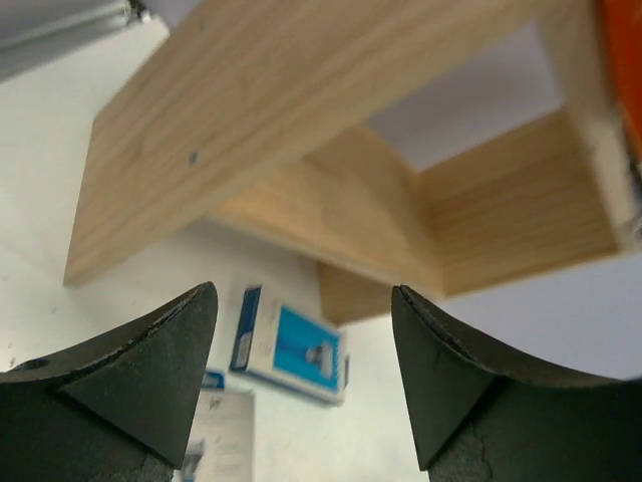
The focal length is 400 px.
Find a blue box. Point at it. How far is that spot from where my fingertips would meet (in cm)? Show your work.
Where the fingertips would meet: pixel (305, 290), depth ≈ 14.9 cm
Blue box: pixel (284, 346), depth ≈ 52.1 cm
Ahead = object depth - fingertip depth = 52.1 - 14.9 = 37.2 cm
Right of the fingertips ≈ -4.1 cm
Down from the fingertips ≈ 11.7 cm
Total distance = sqrt(ahead^2 + right^2 + down^2) = sqrt(37.2^2 + (-4.1)^2 + 11.7^2) = 39.2 cm
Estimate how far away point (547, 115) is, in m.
0.498
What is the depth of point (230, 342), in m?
0.494
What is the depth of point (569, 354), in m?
0.817
